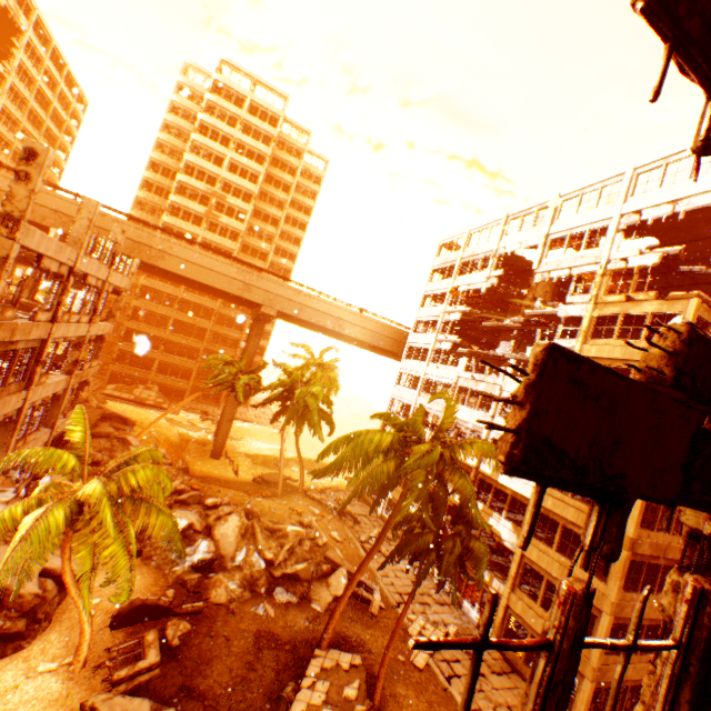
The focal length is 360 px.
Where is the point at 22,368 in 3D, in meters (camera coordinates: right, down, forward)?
(-13.82, 0.53, 14.77)

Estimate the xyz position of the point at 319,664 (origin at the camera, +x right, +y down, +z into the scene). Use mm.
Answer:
(-1523, 13055, 15000)

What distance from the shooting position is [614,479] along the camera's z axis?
216 centimetres

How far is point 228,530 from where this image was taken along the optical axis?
67.2 feet

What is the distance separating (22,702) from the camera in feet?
34.7

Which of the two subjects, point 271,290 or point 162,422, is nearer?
point 271,290

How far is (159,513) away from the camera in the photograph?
436 inches

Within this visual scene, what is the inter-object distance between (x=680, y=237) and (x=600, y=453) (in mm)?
28846

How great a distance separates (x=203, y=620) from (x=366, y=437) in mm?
11135

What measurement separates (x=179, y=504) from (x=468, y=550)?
58.7 feet

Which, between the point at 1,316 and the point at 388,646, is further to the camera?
the point at 388,646

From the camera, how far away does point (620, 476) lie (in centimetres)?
218

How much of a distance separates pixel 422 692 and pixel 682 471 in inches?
772

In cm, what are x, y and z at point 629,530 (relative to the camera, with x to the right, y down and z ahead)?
(1263, 807, 1639)

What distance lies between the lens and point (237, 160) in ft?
166

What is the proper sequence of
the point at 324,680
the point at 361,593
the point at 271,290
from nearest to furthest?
the point at 324,680 < the point at 361,593 < the point at 271,290

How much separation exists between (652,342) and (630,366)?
0.66 feet

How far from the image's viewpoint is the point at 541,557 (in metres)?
19.5

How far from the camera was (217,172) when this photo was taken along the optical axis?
49688 millimetres

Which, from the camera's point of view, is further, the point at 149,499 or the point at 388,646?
the point at 388,646

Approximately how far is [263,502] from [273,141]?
49.8 metres

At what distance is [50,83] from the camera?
1991 inches

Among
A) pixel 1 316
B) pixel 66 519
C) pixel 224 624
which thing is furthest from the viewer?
pixel 224 624
